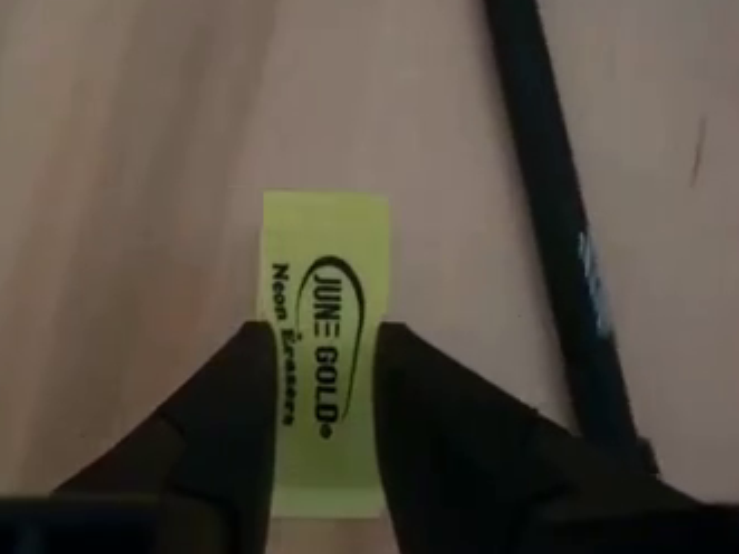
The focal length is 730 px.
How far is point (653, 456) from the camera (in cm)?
13.8
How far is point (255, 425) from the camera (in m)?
0.074
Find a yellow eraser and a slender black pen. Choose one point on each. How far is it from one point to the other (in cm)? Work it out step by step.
Yellow eraser: pixel (324, 240), depth ≈ 11.0 cm
Slender black pen: pixel (514, 12), depth ≈ 14.1 cm
Gap in the image plane ≈ 6.0 cm
Depth gap = 14.1 - 11.0 = 3.1 cm
Total distance = √(gap in the image plane² + depth gap²) = √(6.0² + 3.1²) = 6.8 cm
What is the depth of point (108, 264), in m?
0.130
